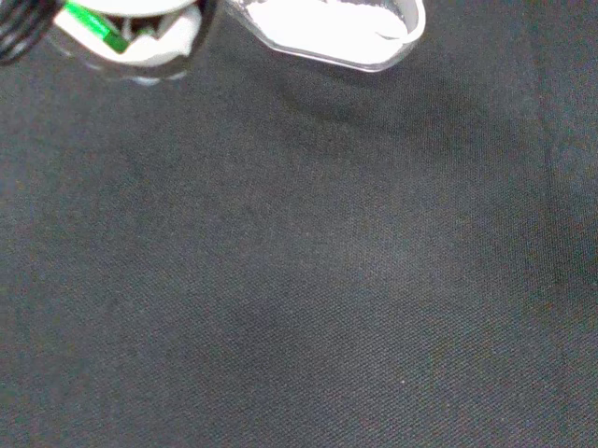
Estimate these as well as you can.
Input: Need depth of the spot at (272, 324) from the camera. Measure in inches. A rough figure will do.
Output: I'd say 6 in.
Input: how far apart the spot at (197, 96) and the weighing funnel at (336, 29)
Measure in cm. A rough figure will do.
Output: Just about 5 cm.
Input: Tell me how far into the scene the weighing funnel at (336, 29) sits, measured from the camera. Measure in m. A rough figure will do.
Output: I'd say 0.19 m.
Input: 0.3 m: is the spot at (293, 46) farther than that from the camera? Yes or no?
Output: no
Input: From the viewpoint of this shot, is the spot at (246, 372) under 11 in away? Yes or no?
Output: yes
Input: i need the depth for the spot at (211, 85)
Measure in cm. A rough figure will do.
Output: It's 18 cm away.
